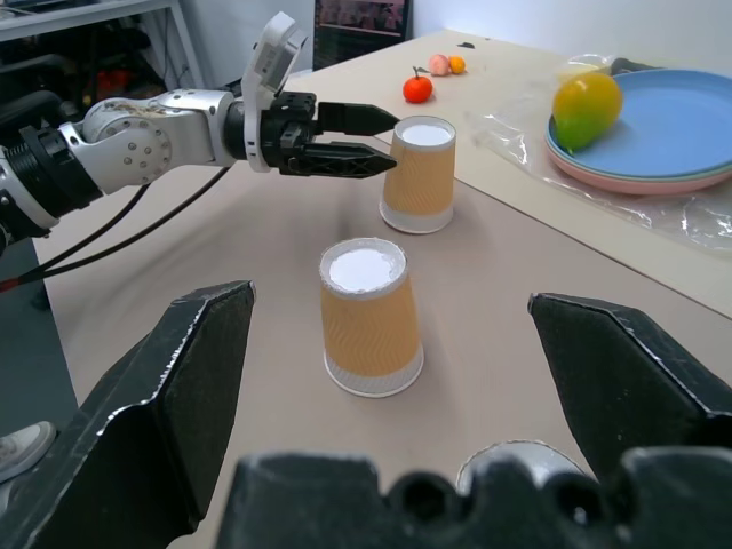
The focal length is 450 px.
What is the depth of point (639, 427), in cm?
6.8
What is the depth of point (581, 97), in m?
0.457
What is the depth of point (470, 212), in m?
0.447
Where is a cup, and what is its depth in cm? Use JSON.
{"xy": [374, 353], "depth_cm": 27.1}
